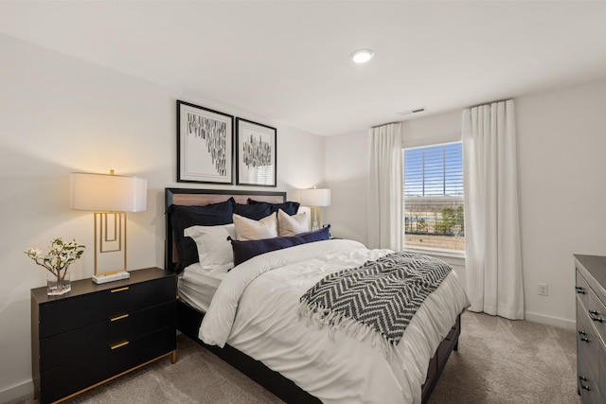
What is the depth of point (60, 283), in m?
1.815
